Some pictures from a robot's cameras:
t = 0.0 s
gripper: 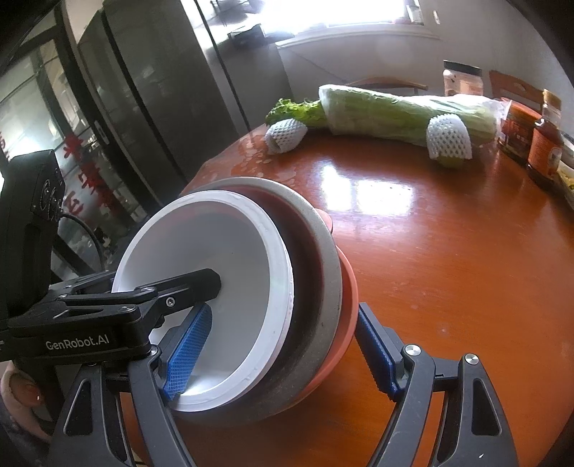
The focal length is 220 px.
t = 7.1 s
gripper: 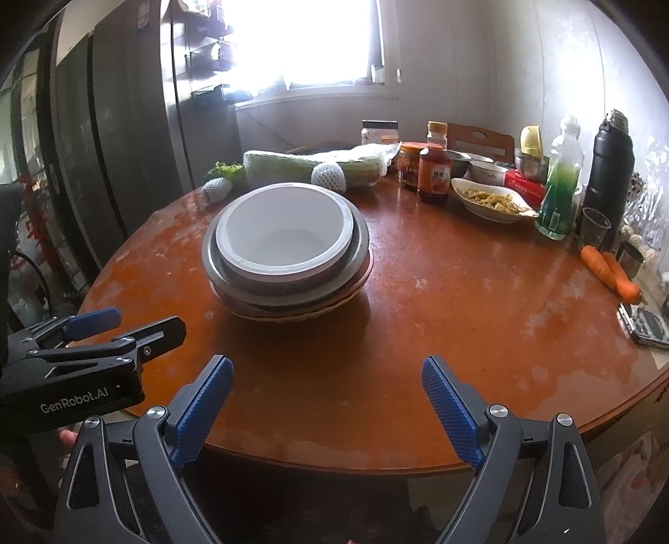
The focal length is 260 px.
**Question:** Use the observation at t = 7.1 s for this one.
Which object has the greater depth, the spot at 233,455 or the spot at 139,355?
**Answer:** the spot at 233,455

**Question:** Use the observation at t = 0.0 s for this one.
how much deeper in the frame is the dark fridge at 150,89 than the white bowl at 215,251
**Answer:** 0.54 metres

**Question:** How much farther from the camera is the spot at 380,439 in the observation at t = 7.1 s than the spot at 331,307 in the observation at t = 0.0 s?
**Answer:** 0.06 metres

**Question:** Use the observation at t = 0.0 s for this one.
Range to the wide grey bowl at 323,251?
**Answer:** 0.09 metres

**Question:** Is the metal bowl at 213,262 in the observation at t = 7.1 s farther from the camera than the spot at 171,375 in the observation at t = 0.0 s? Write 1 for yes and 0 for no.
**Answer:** 1

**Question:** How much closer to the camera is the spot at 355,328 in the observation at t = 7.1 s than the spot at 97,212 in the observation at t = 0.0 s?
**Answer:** 0.81 metres

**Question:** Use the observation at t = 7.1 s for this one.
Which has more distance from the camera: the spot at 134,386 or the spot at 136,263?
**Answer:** the spot at 136,263

